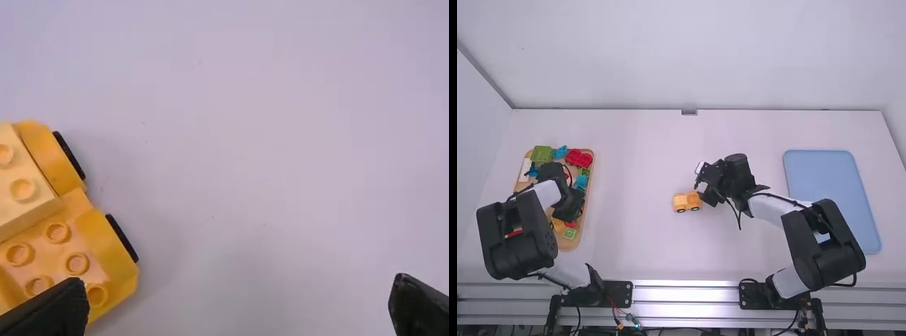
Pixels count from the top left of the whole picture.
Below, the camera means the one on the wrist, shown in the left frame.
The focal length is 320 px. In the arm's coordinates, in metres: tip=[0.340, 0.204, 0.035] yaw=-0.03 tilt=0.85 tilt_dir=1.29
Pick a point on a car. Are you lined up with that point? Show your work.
Car: at (106, 251)
Spot straight below the gripper: (198, 295)
Gap right in the picture ~ -0.044 m
Gap up in the picture ~ 0.017 m
Picture right, in the arm's axes = (cos(yaw), sin(yaw)) = (cos(-0.03), sin(-0.03)) = (1.000, -0.030)
Picture up, in the arm's axes = (-sin(yaw), cos(yaw)) = (0.030, 1.000)
Move = gap right * picture right + gap up * picture up = -0.044 * (1.000, -0.030) + 0.017 * (0.030, 1.000) = (-0.043, 0.018) m
New position = tip + move = (0.340, 0.204) + (-0.043, 0.018) = (0.297, 0.222) m
Length of the move = sqrt((-0.043)**2 + 0.018**2) = 0.047 m
Lined up (within 0.02 m)? 0.047 >= 0.02, so no
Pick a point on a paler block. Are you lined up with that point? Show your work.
Paler block: at (13, 183)
Spot straight below the gripper: (198, 295)
Gap right in the picture ~ -0.078 m
Gap up in the picture ~ 0.039 m
Picture right, in the arm's axes = (cos(yaw), sin(yaw)) = (cos(-0.03), sin(-0.03)) = (1.000, -0.030)
Picture up, in the arm's axes = (-sin(yaw), cos(yaw)) = (0.030, 1.000)
Move = gap right * picture right + gap up * picture up = -0.078 * (1.000, -0.030) + 0.039 * (0.030, 1.000) = (-0.077, 0.041) m
New position = tip + move = (0.340, 0.204) + (-0.077, 0.041) = (0.263, 0.245) m
Length of the move = sqrt((-0.077)**2 + 0.041**2) = 0.087 m
Lined up (within 0.02 m)? 0.087 >= 0.02, so no
